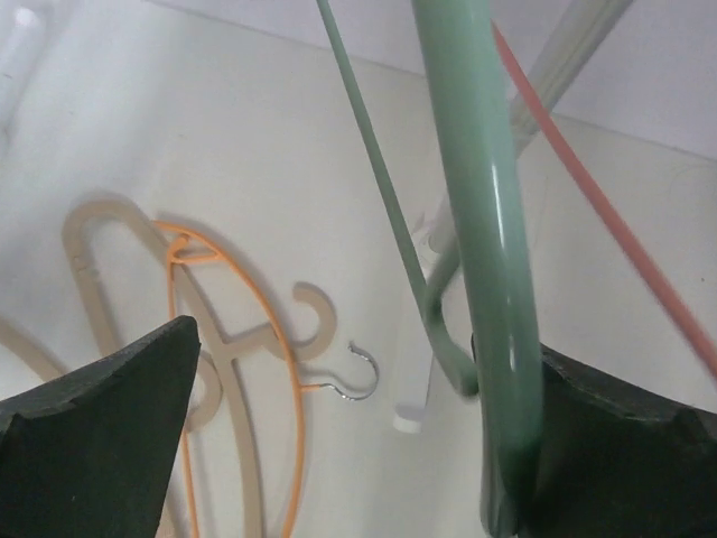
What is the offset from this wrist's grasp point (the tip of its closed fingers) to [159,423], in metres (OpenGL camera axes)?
(-0.041, -0.020, 0.036)

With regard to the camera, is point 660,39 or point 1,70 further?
point 1,70

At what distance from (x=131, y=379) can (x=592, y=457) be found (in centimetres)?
8.8

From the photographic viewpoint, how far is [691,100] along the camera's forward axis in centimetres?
54.3

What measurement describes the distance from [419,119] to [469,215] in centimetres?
54.2

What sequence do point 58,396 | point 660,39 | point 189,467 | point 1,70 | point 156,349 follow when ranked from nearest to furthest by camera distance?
point 58,396
point 156,349
point 189,467
point 660,39
point 1,70

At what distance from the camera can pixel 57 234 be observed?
51.0 cm

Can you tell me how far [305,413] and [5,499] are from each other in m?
0.432

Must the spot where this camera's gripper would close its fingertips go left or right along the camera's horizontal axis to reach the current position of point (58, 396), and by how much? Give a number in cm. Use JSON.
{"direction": "left", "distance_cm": 4.6}

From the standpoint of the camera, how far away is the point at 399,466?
47.1 centimetres

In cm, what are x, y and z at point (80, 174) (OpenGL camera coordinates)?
(-31.6, 10.7, -53.3)

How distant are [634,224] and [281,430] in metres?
0.464

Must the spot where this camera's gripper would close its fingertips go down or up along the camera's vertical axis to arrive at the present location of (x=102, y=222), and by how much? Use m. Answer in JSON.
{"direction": "up", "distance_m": 0.068}

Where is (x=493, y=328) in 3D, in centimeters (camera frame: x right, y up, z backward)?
(2.4, -1.1, -8.9)

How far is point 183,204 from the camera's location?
0.533 m

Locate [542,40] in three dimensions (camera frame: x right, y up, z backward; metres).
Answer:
(0.198, 0.246, -0.525)

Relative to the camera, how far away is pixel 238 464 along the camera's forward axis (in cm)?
45.7

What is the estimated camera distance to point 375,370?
0.496 meters

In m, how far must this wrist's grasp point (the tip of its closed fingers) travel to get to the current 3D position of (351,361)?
0.356

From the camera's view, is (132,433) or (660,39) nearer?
(132,433)

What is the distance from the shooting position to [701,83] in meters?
0.520

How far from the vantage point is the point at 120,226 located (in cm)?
51.8

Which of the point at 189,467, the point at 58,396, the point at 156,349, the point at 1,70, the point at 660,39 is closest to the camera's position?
the point at 58,396

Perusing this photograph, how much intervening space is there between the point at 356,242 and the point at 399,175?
9.9 centimetres

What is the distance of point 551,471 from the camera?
3.82 inches

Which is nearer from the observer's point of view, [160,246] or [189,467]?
[189,467]

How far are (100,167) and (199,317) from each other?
0.709 feet
